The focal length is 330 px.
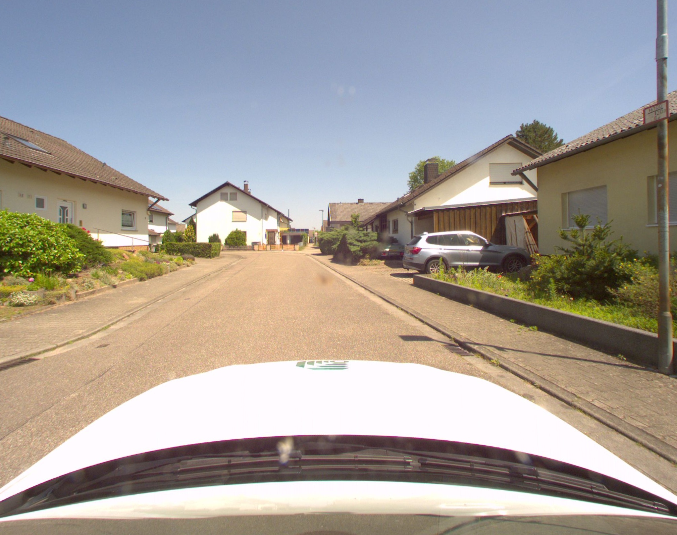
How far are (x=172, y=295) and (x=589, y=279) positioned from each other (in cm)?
1039

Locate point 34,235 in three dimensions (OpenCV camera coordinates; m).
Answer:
(-7.78, -0.80, 7.77)

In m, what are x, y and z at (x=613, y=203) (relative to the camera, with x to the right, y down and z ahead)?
(7.54, -1.77, 9.37)

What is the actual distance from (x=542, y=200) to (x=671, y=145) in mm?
4419

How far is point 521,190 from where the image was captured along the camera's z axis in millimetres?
18677

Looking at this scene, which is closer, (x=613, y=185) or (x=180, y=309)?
(x=180, y=309)

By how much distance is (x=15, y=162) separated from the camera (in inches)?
412

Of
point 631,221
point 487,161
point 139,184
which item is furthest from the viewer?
point 139,184

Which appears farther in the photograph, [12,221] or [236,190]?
[236,190]

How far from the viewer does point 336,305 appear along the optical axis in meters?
7.82

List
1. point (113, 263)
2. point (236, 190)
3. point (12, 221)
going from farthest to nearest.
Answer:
point (236, 190) → point (113, 263) → point (12, 221)

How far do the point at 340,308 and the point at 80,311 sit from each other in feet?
19.0

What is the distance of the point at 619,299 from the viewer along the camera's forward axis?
6058 mm

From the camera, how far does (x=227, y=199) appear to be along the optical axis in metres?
44.1

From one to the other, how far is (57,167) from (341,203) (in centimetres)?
4200

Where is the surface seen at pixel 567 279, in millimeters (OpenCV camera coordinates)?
(4772, 214, 7214)

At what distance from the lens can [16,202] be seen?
10899mm

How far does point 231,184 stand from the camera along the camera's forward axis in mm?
43289

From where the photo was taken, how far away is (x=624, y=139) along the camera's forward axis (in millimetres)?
8859

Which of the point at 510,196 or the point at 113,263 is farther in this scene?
the point at 510,196

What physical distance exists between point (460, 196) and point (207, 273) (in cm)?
1422

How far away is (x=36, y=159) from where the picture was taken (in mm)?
11583

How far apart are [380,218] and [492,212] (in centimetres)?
1494
